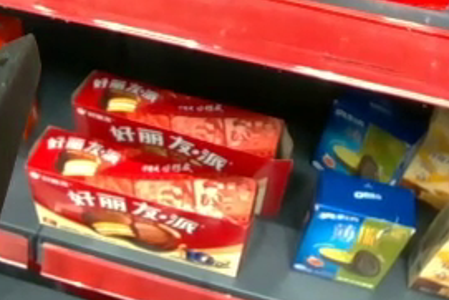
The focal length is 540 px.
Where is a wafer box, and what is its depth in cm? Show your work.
Pixel: (226, 138)
Edges: (84, 83), (288, 174)
Size in the image = √((288 − 84)² + (174 − 83)²) = 223 px
True size ≈ 25.7 cm
Depth = focal length × true size / size in the image = 540 × 25.7 / 223 = 62.2 cm
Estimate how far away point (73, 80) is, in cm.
76.3
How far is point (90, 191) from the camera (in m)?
0.55
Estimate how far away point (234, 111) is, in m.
0.61
